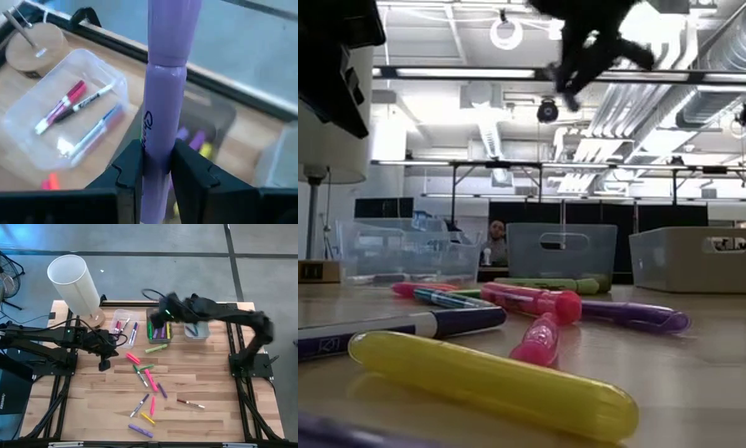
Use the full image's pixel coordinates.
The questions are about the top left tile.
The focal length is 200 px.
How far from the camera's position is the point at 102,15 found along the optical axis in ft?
4.82

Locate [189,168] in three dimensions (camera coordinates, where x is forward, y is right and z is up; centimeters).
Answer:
(7.2, 1.4, -2.0)

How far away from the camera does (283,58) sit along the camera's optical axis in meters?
1.34

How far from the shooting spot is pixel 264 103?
1.224 feet

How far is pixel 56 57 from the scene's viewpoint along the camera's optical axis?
43.1cm

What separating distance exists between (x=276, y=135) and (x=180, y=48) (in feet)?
1.20

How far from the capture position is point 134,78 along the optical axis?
424mm

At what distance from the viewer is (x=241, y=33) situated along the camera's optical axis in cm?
143.7

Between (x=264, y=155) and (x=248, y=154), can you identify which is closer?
(x=264, y=155)

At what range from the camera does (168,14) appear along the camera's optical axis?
6.3cm

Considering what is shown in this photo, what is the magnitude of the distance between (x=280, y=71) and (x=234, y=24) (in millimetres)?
466

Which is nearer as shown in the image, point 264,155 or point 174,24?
point 174,24

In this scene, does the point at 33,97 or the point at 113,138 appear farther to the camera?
the point at 33,97

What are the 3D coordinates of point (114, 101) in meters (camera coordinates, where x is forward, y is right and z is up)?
(0.408, -0.070, 0.021)

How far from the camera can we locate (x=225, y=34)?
1.44m

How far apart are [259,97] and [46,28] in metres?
0.48

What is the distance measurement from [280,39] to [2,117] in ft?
5.39

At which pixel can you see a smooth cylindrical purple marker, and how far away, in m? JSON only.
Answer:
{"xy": [162, 93], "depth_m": 0.075}
